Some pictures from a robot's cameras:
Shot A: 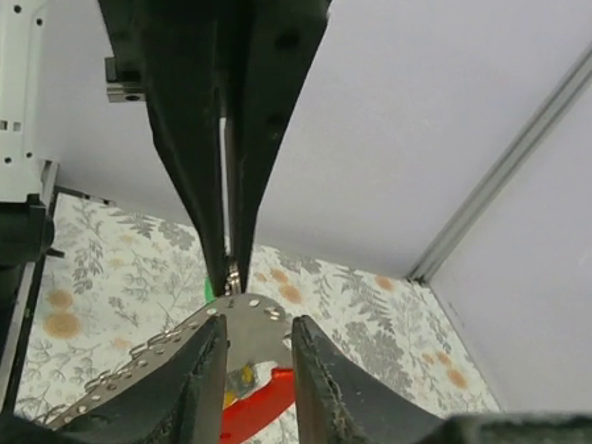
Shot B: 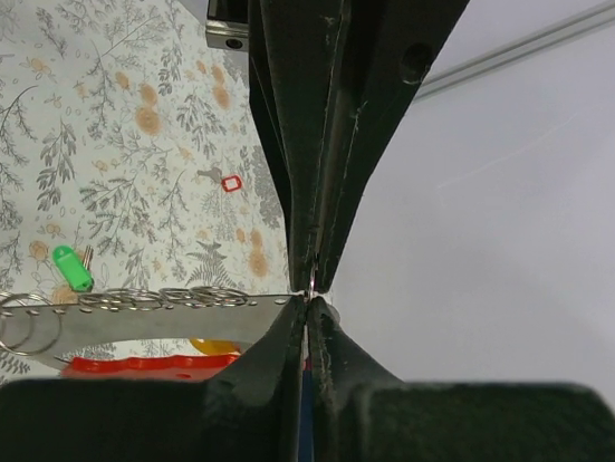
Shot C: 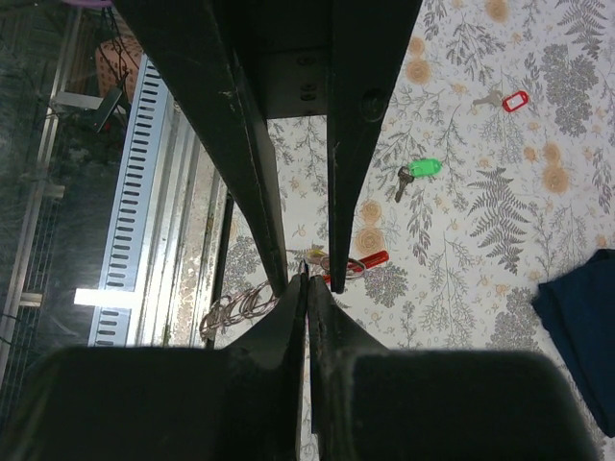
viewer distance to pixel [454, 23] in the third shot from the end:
79.5 centimeters
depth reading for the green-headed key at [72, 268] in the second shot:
43.0 centimeters
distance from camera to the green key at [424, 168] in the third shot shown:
52.1 centimeters
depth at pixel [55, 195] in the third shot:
43.5 centimeters
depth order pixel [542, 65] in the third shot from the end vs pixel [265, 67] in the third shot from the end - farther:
Pixel [542, 65] in the third shot from the end
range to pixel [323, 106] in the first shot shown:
82.4 centimeters
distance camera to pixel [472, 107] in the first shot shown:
88.9 centimeters
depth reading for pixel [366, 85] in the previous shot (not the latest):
11.0 centimeters
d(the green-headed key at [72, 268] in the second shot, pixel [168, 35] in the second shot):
39.4 centimeters
